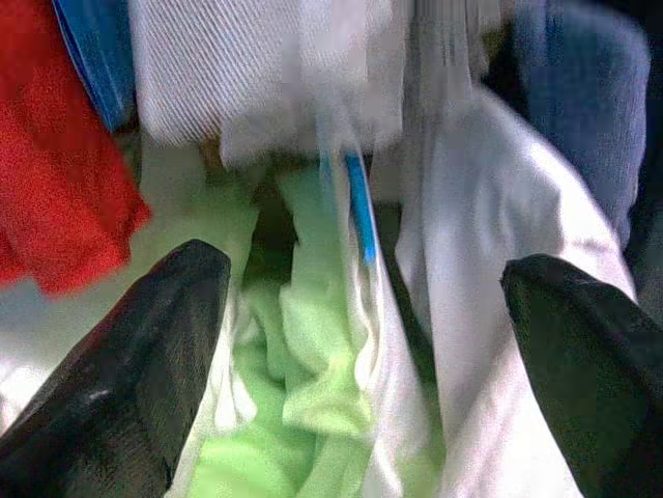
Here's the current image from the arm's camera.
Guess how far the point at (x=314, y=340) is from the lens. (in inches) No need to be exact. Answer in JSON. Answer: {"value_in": 10}
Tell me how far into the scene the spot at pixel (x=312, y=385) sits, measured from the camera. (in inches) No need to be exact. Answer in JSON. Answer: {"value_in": 9}
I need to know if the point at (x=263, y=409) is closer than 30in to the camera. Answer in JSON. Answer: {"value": true}
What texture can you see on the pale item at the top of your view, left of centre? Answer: It has a fine ribbed or woven texture.
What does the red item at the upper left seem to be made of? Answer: Fabric
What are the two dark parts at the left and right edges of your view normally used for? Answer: Gripping objects
